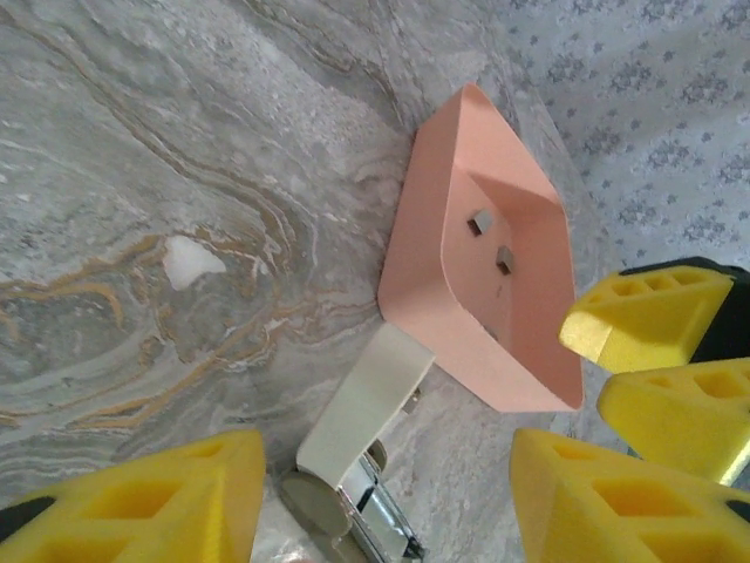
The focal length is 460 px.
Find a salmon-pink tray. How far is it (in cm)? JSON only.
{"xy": [445, 292], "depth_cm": 18.5}
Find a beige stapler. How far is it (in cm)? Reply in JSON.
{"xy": [359, 428], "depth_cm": 11.5}
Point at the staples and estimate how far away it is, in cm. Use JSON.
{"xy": [481, 221], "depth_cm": 31.6}
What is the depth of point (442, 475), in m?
0.210
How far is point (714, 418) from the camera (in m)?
0.120
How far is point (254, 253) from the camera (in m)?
0.176
